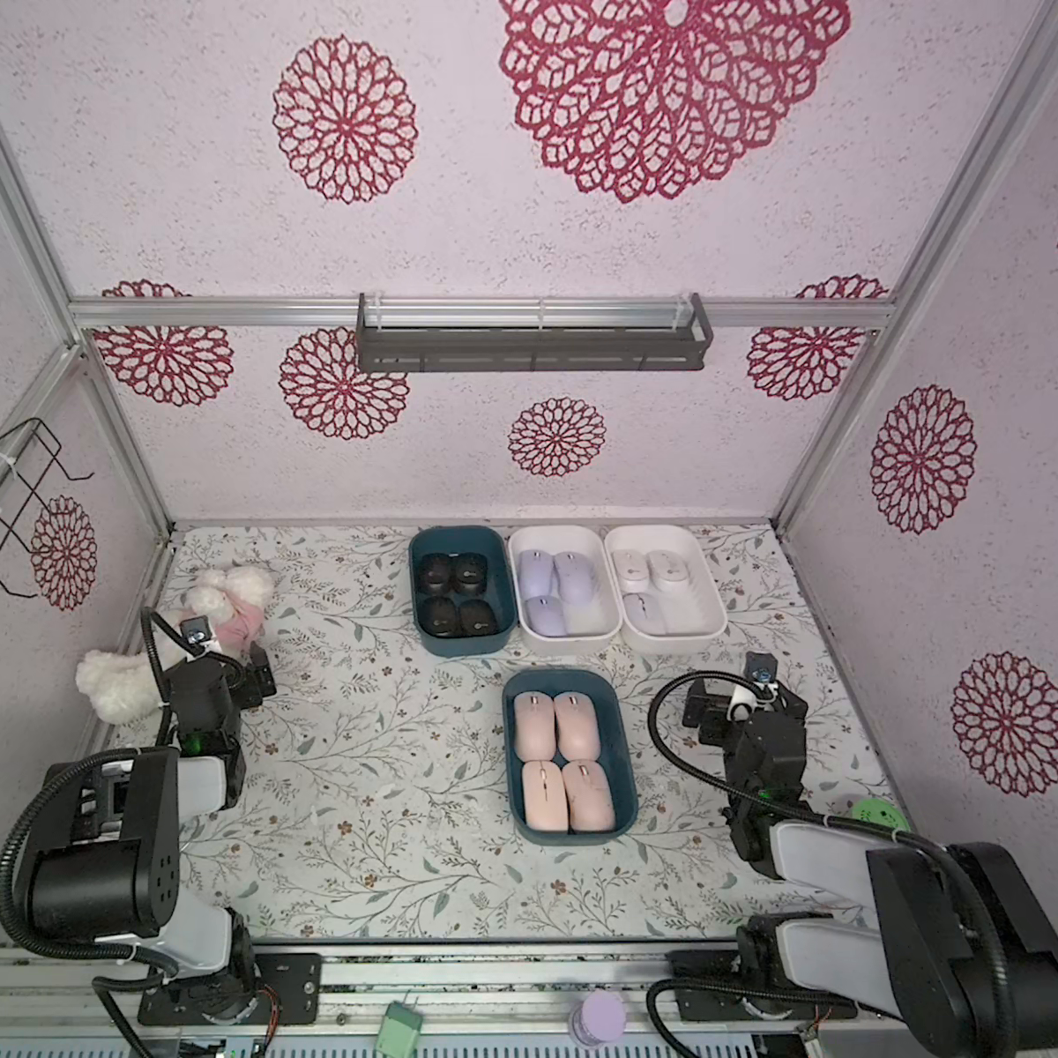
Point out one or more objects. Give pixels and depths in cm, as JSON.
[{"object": "black mouse", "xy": [431, 570], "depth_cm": 113.2}, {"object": "large purple mouse bottom", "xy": [577, 574], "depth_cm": 112.3}]
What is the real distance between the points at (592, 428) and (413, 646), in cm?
48.5
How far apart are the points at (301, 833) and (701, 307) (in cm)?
90.8
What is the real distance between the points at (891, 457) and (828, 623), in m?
0.31
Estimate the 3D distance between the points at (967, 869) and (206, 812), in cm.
65.1
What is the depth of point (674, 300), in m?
0.94
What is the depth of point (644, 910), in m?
0.81
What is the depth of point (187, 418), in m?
1.10
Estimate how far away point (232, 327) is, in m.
0.98
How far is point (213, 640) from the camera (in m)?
0.83
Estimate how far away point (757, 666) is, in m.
0.76
